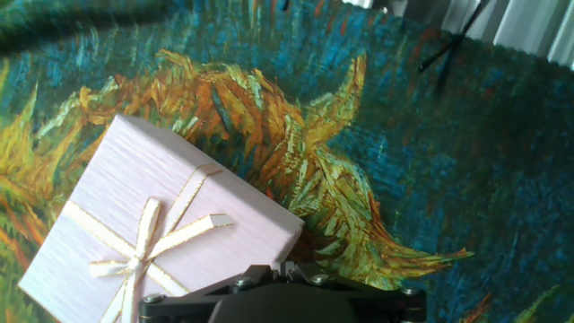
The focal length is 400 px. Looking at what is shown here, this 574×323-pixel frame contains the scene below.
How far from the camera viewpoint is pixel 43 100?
384 mm

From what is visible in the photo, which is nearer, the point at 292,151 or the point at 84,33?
the point at 292,151

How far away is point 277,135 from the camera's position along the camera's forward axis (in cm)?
33.9

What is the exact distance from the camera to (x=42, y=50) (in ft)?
1.262

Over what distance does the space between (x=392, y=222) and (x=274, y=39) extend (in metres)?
0.177

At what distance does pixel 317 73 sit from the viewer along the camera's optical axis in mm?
333

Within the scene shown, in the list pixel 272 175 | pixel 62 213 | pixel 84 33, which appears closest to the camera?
pixel 62 213

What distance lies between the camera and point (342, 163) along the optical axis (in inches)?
12.78

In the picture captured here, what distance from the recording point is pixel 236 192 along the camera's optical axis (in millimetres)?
274

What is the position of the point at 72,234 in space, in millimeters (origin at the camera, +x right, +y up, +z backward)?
(-155, -55, -291)

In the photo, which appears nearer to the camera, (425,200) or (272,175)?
(425,200)

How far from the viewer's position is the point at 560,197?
0.966ft

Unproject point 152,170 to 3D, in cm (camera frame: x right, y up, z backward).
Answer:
(-9.4, -0.9, -27.8)

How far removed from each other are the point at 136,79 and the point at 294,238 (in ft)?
0.691

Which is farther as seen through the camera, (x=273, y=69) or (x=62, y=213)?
(x=273, y=69)

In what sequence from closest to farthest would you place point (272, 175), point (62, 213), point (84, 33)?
point (62, 213)
point (272, 175)
point (84, 33)

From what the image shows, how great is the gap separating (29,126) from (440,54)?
0.373 m

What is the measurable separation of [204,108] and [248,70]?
0.050m

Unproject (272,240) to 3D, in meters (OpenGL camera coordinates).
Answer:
(-0.011, -0.052, -0.256)

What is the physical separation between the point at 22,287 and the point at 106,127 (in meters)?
0.145

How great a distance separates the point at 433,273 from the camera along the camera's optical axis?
0.310 metres

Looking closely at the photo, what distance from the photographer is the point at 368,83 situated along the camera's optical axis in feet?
1.064

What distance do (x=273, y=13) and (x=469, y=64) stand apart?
161 mm
